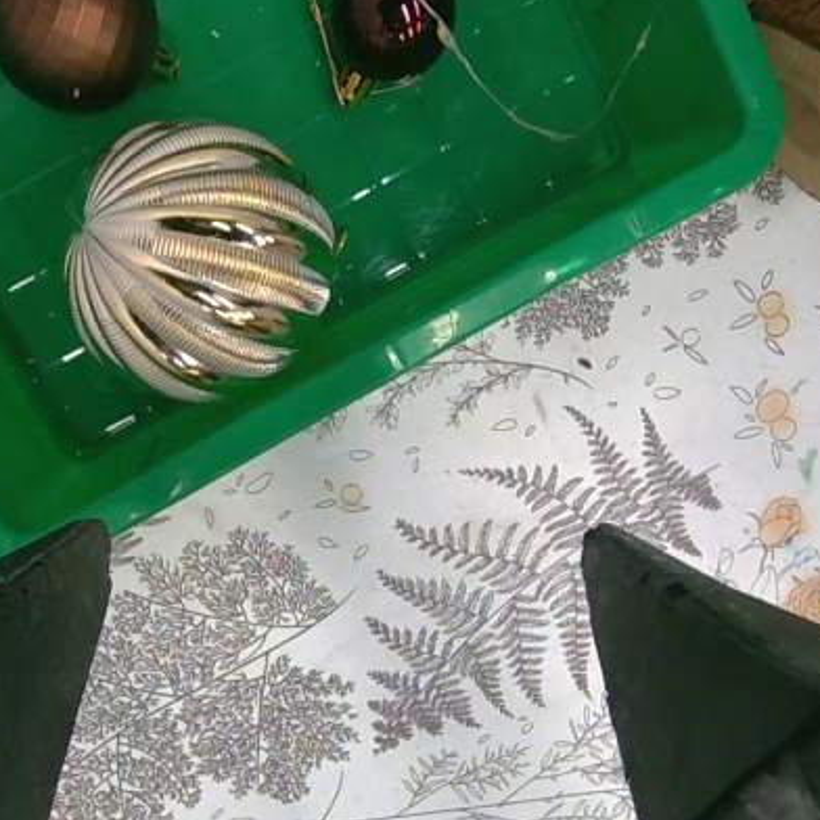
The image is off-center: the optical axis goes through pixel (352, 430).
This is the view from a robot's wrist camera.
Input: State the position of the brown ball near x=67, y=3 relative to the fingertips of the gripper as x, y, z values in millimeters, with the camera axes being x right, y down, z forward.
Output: (-73, -131, 62)
